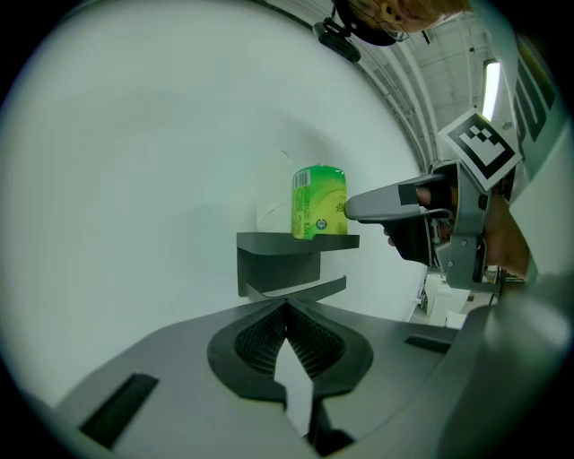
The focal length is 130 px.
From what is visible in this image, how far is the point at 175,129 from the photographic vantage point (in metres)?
0.138

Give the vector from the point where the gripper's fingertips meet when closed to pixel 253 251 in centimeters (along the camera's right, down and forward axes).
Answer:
(-3.8, -3.3, 1.1)

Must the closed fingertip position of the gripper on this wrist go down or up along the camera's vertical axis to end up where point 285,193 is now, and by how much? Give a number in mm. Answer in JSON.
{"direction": "up", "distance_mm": 93}

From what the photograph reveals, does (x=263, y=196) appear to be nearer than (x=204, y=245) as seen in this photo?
Yes

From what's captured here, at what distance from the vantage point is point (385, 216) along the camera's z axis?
0.111m

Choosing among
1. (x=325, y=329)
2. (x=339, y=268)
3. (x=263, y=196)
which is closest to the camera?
(x=325, y=329)

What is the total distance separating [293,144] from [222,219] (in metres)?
0.201

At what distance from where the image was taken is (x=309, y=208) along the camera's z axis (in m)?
0.175

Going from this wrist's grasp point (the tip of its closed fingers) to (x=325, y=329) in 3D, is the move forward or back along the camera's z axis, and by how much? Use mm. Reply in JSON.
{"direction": "back", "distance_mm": 49}

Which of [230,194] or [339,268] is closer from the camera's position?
[230,194]

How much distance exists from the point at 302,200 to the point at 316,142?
0.198m

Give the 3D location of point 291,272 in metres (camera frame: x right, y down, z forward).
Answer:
(0.011, 0.075, 0.233)

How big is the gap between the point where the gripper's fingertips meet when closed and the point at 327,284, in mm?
81

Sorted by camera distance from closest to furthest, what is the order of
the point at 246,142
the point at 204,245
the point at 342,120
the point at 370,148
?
1. the point at 204,245
2. the point at 246,142
3. the point at 342,120
4. the point at 370,148

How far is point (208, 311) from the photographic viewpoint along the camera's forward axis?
15.9 centimetres

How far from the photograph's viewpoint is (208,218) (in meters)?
0.167

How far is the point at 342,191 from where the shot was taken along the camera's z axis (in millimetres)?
175

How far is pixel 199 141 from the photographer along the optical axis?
158 mm

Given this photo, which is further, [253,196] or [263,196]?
[253,196]

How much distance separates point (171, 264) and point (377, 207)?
243mm

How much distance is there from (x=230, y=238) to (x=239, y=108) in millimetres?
234

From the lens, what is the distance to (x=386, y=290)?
0.487 metres

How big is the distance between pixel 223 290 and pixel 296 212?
153mm

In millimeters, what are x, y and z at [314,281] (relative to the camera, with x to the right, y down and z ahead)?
(58, 105, 262)

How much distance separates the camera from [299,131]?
0.258 meters

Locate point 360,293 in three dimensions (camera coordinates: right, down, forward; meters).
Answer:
(0.231, 0.198, 0.363)

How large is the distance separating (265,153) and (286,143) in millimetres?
56
